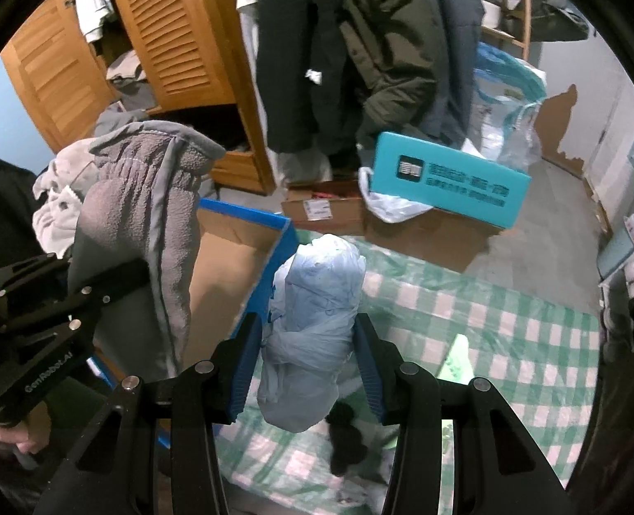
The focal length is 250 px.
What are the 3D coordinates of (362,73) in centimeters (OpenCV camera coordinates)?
(10.3, -39.8, 43.9)

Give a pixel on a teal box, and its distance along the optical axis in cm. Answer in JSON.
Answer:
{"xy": [449, 184], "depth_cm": 44.9}

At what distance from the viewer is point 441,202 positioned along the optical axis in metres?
0.480

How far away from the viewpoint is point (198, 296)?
1.281 feet

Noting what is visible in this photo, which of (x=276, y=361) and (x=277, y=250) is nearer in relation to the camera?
(x=276, y=361)

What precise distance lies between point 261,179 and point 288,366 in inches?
35.38

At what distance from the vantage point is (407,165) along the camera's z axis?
1.510 feet

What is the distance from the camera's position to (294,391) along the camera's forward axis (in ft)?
0.319

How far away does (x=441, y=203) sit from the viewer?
48.1cm

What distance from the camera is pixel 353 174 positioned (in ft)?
2.822

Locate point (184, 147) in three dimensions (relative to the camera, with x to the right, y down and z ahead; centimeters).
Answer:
(-7.0, -5.9, 11.3)

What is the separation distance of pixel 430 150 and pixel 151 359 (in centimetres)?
52.1

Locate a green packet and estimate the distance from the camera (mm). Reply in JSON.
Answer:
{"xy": [456, 356], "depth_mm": 300}

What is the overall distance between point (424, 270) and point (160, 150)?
1.175 feet

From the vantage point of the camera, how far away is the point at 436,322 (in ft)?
1.089

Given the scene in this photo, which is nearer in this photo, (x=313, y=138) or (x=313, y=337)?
(x=313, y=337)

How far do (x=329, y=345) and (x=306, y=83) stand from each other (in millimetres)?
561

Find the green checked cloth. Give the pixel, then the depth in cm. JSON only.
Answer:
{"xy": [481, 315], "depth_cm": 32.0}

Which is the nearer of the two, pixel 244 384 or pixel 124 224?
pixel 244 384

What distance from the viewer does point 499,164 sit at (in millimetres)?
386
